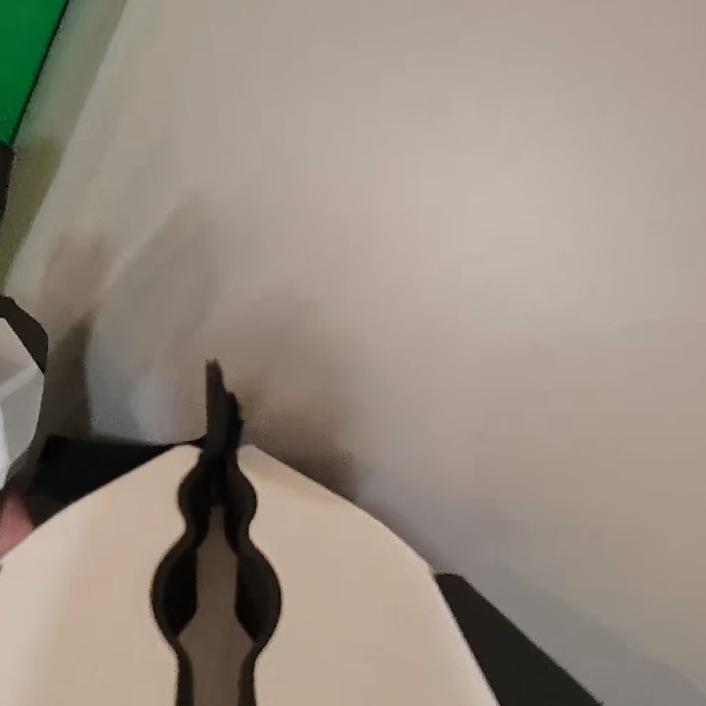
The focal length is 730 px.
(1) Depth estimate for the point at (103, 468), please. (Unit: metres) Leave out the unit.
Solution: 0.226
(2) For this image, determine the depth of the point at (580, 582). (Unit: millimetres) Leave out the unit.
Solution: 128
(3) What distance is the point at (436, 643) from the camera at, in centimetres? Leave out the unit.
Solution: 8.4
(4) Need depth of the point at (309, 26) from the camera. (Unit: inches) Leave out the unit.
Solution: 9.7
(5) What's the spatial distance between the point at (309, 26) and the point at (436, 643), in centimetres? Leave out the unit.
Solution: 21.0
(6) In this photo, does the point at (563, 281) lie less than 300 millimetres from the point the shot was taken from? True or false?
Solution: True
